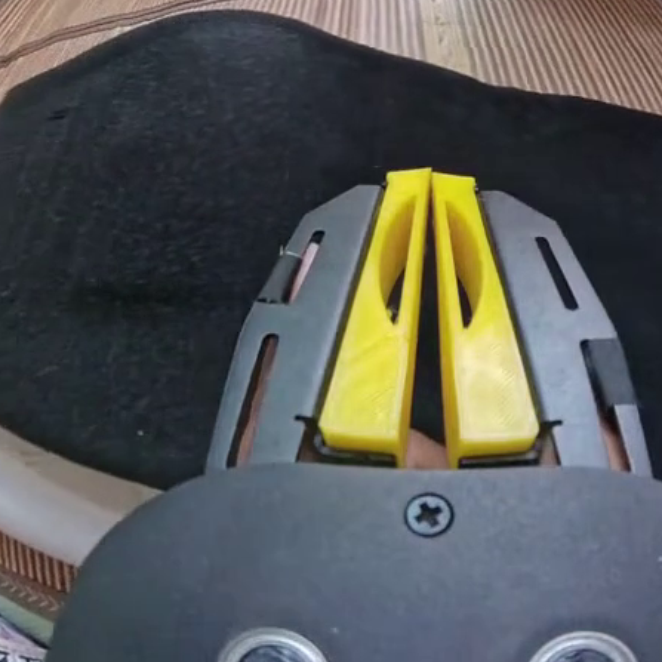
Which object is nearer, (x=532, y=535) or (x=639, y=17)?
(x=532, y=535)

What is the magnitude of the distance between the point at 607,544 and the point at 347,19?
0.51 m

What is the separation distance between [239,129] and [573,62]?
1.130 feet

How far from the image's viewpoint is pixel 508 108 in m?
0.30

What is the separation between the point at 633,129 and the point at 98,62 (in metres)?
0.45

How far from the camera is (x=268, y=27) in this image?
0.24m

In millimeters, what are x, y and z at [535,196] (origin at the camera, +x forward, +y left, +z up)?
(280, -154, 98)

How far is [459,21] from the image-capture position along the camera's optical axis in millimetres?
354

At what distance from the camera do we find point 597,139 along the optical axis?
279 millimetres

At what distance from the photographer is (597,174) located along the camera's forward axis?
0.27m

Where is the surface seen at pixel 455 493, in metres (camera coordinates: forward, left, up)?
(0.057, -0.016, -0.024)

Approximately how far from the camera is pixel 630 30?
305 millimetres

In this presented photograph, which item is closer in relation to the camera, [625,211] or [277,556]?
[277,556]

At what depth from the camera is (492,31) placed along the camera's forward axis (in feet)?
1.11

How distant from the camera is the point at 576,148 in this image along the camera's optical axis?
11.07 inches

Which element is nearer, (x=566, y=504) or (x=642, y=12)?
(x=566, y=504)

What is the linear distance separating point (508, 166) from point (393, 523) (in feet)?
1.00

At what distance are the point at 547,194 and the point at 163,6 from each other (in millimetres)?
619

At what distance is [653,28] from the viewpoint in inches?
11.75

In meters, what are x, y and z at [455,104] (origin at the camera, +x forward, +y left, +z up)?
(0.297, -0.098, 0.184)
